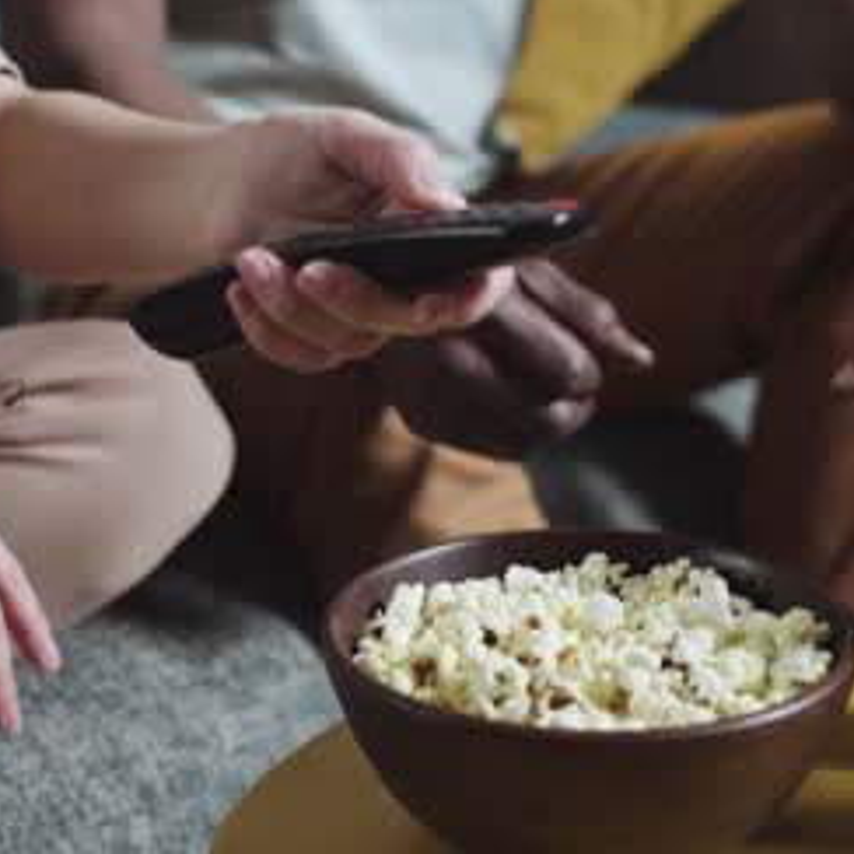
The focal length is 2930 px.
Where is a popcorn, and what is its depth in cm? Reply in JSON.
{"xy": [593, 645], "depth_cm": 92.8}
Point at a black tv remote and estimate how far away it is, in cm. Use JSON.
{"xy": [369, 253], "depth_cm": 99.0}
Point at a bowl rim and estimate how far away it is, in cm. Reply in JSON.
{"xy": [600, 733], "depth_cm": 85.4}
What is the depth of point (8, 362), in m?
1.30
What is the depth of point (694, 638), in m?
0.93
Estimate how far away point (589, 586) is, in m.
0.97
